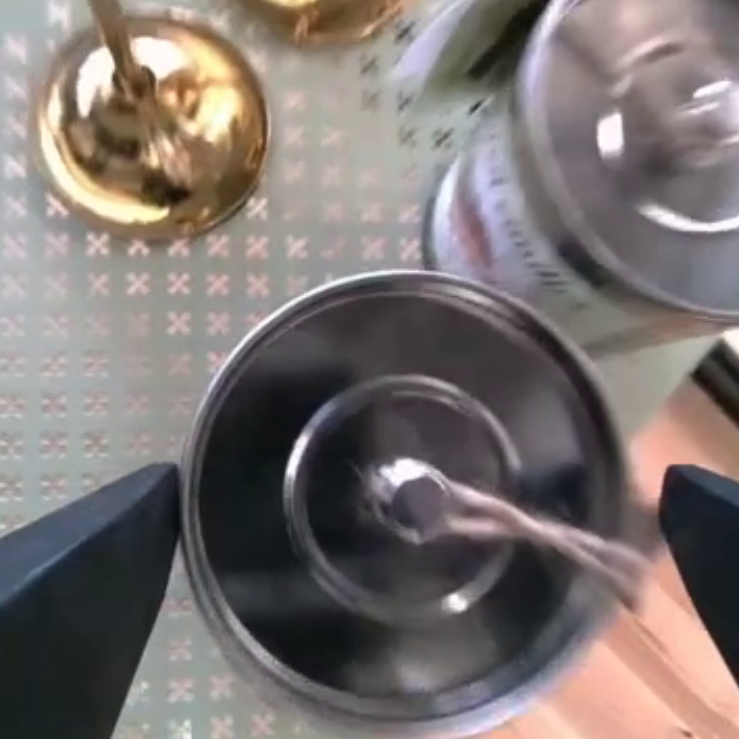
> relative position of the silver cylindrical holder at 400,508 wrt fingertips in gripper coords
left 0.6 cm, down 0.0 cm, back 0.6 cm
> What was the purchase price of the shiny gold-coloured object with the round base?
The photo cannot show that.
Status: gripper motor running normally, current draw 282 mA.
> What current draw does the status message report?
282 mA.
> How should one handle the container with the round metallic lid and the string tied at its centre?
Grip it gently and keep it upright.
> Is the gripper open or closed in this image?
The gripper is open, with its two dark fingers spread apart.
